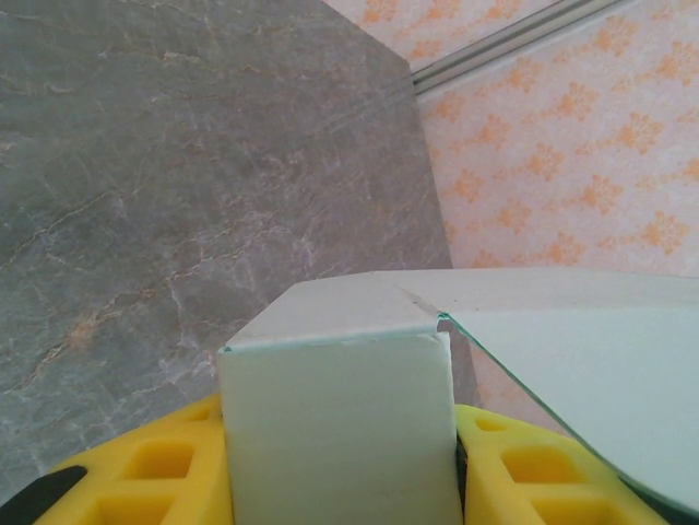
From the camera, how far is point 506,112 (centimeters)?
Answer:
68.9
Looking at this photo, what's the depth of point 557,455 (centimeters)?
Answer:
6.9
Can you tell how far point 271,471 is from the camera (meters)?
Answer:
0.078
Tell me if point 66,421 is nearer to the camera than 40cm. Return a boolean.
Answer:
true
